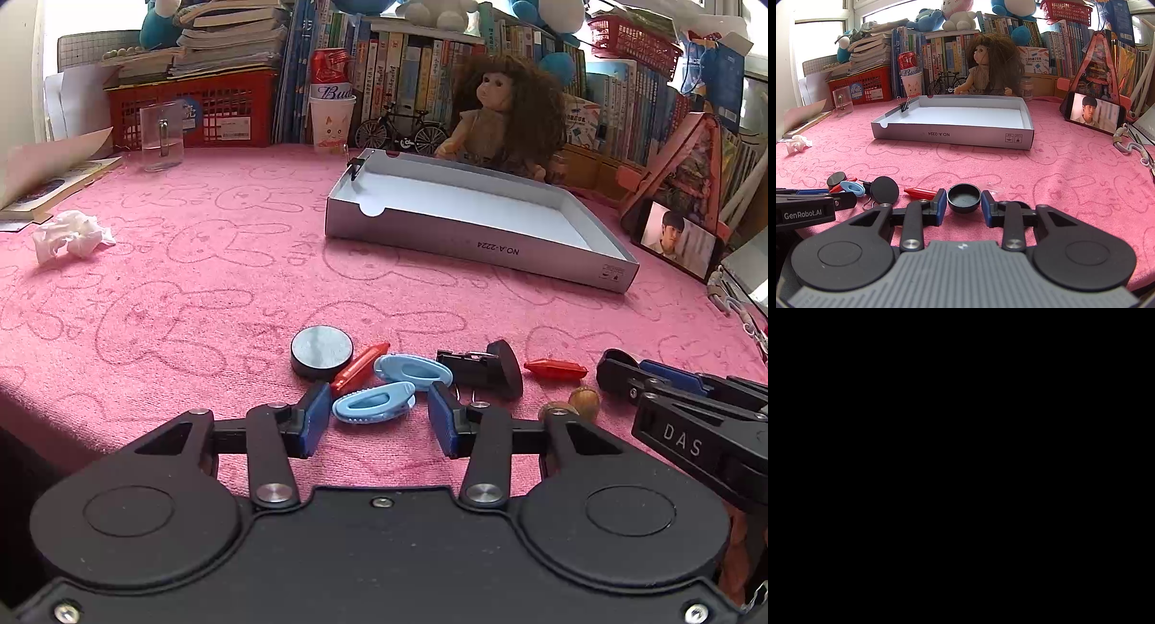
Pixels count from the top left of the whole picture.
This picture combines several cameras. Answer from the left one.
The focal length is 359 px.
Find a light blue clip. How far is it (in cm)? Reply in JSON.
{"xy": [373, 408], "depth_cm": 15.9}
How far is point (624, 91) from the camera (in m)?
0.493
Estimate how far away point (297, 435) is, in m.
0.094
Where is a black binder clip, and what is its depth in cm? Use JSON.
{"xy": [484, 367], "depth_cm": 17.6}
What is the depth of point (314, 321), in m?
0.217
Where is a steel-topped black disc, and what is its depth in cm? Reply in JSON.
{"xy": [321, 353], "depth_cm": 18.2}
